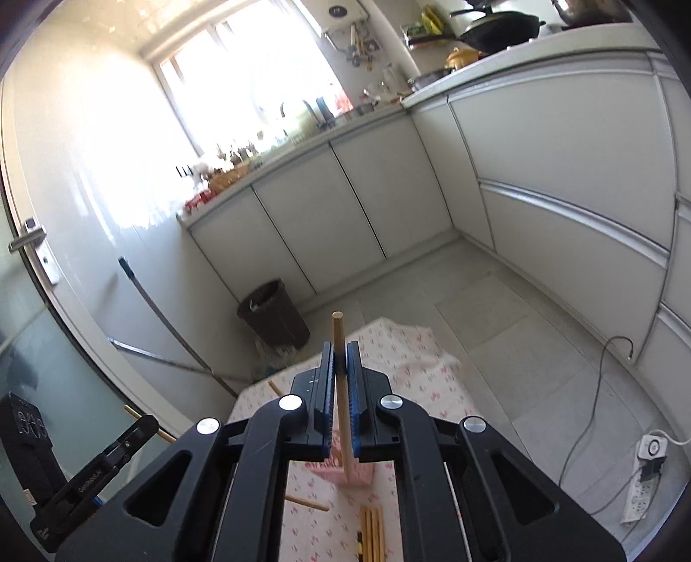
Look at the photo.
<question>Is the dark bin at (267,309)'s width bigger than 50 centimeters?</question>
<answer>Nope</answer>
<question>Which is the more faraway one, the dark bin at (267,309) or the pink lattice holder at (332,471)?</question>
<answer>dark bin</answer>
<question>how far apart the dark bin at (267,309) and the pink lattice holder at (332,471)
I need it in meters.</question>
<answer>0.845</answer>
